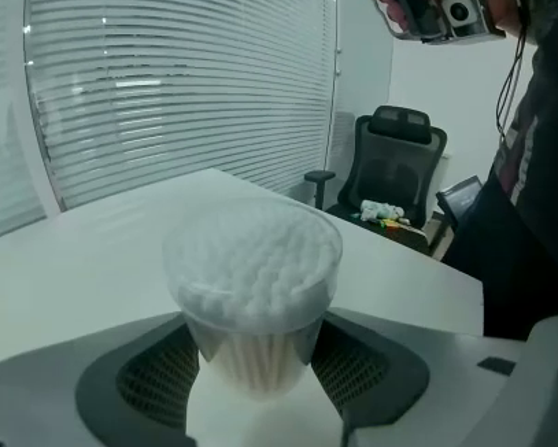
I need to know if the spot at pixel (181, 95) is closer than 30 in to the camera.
yes
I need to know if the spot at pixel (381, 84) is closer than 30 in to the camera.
no
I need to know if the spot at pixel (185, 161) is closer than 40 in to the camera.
yes
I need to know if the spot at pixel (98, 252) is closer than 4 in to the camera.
no
